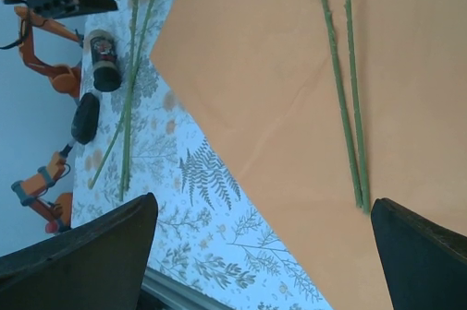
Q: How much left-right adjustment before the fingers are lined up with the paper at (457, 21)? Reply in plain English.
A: The side offset from the fingertips to the paper at (457, 21) works out to 5.7 in to the right.
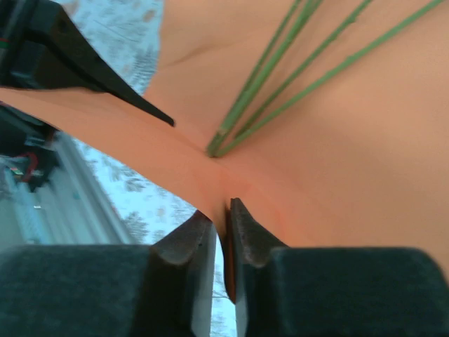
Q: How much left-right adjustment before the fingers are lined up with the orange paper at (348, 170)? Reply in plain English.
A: The side offset from the fingertips to the orange paper at (348, 170) works out to 3.6 in to the right.
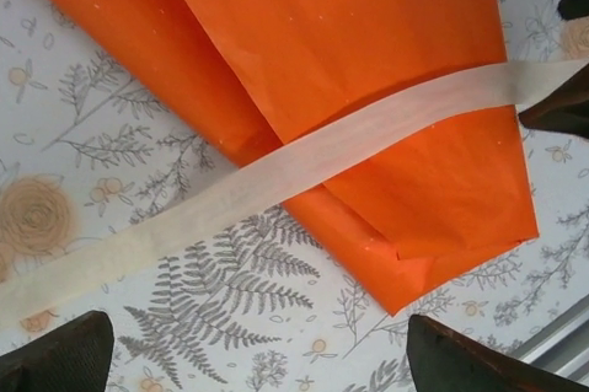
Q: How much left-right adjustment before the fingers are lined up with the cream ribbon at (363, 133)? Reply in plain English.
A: The side offset from the fingertips to the cream ribbon at (363, 133) works out to 2.1 in to the right.
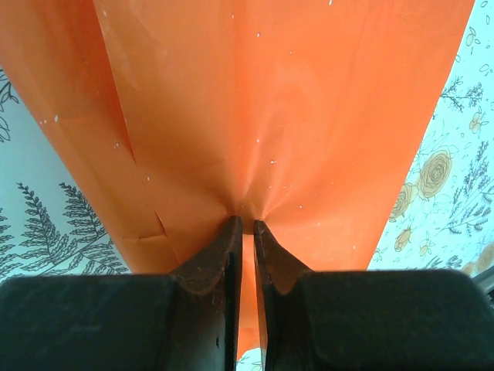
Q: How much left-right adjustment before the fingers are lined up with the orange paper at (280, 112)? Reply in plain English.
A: The side offset from the fingertips to the orange paper at (280, 112) works out to 0.6 in to the right.
